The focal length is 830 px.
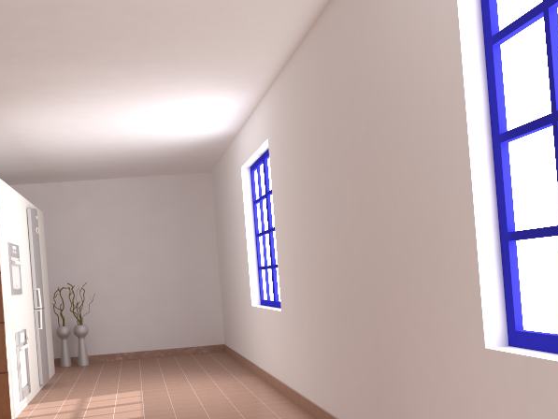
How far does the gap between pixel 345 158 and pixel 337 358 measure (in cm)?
125

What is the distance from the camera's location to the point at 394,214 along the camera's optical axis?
381 cm

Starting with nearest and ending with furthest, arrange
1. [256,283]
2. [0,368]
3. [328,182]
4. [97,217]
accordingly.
[328,182], [0,368], [256,283], [97,217]

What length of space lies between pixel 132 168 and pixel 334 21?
248 inches

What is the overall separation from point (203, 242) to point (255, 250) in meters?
3.02

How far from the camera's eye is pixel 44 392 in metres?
8.15

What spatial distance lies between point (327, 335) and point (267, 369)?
263 centimetres

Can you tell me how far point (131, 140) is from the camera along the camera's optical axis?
335 inches

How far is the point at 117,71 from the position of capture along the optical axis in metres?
5.74

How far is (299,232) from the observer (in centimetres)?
591

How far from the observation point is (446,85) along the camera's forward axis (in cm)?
315

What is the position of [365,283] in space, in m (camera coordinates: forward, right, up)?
(4.33, 0.45, -0.39)

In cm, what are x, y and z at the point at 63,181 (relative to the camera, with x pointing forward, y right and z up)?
(1121, -295, 38)

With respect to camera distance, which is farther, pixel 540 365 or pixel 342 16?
pixel 342 16

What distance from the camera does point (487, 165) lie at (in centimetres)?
298

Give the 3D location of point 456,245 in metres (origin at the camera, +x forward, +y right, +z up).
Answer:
(3.12, 0.65, -0.14)

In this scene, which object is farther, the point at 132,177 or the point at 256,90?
the point at 132,177

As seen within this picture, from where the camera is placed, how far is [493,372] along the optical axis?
2858 millimetres

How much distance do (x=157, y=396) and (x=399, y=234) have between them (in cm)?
423

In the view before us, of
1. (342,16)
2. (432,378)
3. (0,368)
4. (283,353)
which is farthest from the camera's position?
(283,353)

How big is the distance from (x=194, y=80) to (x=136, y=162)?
397cm

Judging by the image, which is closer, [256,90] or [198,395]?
[256,90]

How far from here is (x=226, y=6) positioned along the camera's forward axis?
4602 mm
